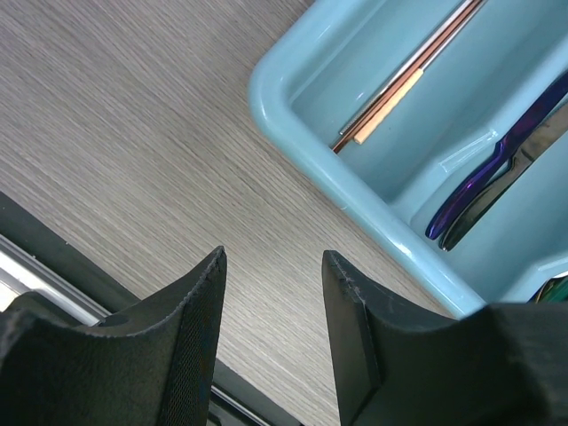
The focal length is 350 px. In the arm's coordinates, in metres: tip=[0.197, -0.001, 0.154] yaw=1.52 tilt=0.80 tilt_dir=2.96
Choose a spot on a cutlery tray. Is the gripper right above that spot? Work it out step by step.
Cutlery tray: at (391, 181)
Where the gripper would land: (254, 222)
Gap right in the picture ≈ 0.113 m
Gap up in the picture ≈ 0.035 m
Picture right, in the arm's axes = (cos(yaw), sin(yaw)) = (cos(1.52), sin(1.52)) = (0.051, 0.999)
Picture up, in the arm's axes = (-sin(yaw), cos(yaw)) = (-0.999, 0.051)
Move = gap right × picture right + gap up × picture up = 0.113 × (0.051, 0.999) + 0.035 × (-0.999, 0.051) = (-0.029, 0.115) m
New position = tip + move = (0.197, -0.001) + (-0.029, 0.115) = (0.168, 0.114) m
Distance to move = √((-0.029)² + 0.115²) = 0.119 m
Lined up (within 0.02 m)? 0.119 ≥ 0.02, so no
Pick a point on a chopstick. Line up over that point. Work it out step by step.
Chopstick: at (367, 120)
Where the gripper would land: (254, 222)
Gap right in the picture ≈ 0.092 m
Gap up in the picture ≈ 0.085 m
Picture right, in the arm's axes = (cos(yaw), sin(yaw)) = (cos(1.52), sin(1.52)) = (0.051, 0.999)
Picture up, in the arm's axes = (-sin(yaw), cos(yaw)) = (-0.999, 0.051)
Move = gap right × picture right + gap up × picture up = 0.092 × (0.051, 0.999) + 0.085 × (-0.999, 0.051) = (-0.080, 0.096) m
New position = tip + move = (0.197, -0.001) + (-0.080, 0.096) = (0.117, 0.095) m
Distance to move = √((-0.080)² + 0.096²) = 0.125 m
Lined up before the move (within 0.02 m)? 0.125 ≥ 0.02, so no
